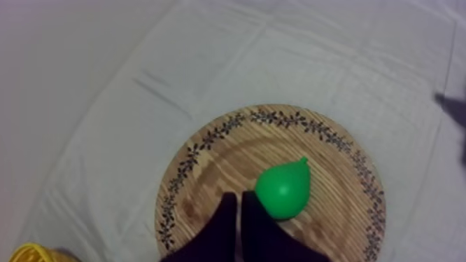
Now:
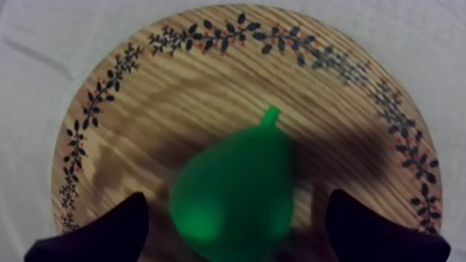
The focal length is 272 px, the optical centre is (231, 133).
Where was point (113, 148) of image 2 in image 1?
[216, 163]
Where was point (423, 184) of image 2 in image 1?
[374, 202]
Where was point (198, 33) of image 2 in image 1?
[276, 116]
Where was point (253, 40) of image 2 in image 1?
[301, 125]
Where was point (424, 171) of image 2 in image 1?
[375, 196]
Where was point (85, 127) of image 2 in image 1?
[201, 148]
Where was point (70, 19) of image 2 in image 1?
[198, 86]
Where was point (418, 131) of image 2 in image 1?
[373, 176]
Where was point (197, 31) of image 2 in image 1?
[275, 115]
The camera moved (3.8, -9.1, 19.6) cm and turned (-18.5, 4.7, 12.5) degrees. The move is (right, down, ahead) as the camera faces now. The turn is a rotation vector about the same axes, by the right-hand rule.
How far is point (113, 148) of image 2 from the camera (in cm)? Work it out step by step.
Same point in image 1: (216, 163)
Lens distortion: too large to triangulate
Depth ≈ 21.0 cm
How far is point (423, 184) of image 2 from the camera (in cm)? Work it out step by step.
Same point in image 1: (374, 202)
Lens distortion: too large to triangulate
Depth ≈ 15.4 cm
